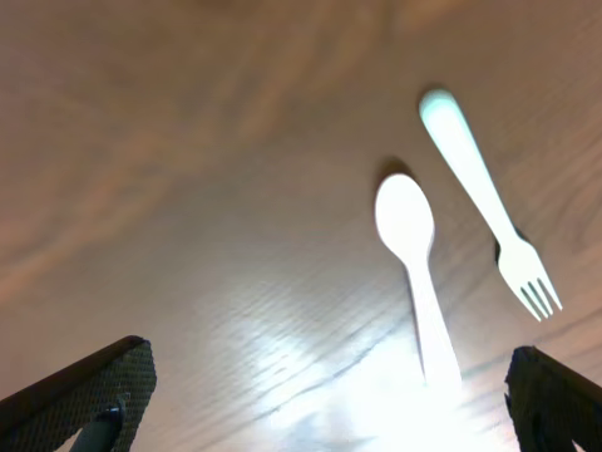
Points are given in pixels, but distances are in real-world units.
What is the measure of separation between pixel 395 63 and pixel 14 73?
8.49 inches

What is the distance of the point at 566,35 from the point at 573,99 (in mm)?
37

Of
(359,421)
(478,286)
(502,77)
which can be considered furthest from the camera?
(359,421)

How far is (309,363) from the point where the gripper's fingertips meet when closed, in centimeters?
19.2

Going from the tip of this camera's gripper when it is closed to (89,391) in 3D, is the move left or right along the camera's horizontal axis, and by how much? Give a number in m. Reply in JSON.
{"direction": "left", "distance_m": 0.043}

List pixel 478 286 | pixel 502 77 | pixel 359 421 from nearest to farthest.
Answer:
pixel 502 77
pixel 478 286
pixel 359 421

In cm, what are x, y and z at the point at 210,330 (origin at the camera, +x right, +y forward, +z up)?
(-5.9, 27.3, -6.9)

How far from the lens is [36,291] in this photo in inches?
10.57

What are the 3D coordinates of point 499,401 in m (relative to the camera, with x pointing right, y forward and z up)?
(0.143, 0.283, -0.126)

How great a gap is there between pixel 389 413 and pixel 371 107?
211 mm

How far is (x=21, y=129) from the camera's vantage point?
24.4cm

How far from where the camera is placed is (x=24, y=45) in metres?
0.234

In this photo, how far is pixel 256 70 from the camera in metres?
0.233

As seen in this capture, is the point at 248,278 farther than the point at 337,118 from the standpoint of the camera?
Yes

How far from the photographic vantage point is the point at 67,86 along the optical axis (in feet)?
0.781

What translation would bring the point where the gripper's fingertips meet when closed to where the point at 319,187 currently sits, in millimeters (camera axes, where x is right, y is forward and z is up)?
(6, 154, 58)

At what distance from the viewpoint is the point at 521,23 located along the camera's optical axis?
0.733 feet

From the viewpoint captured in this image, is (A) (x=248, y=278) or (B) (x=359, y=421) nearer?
(A) (x=248, y=278)

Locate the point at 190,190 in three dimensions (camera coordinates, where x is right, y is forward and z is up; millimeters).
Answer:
(-66, 251, 22)

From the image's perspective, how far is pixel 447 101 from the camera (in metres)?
0.231

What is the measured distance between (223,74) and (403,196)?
0.127 metres

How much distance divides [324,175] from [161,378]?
17.6 centimetres

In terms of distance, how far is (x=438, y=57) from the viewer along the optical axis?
22.9cm

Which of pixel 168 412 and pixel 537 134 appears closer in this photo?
pixel 537 134

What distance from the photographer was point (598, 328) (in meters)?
0.268

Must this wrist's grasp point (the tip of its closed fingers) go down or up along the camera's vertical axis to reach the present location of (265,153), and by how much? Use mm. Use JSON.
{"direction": "up", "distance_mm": 77}

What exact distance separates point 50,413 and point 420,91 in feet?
0.748
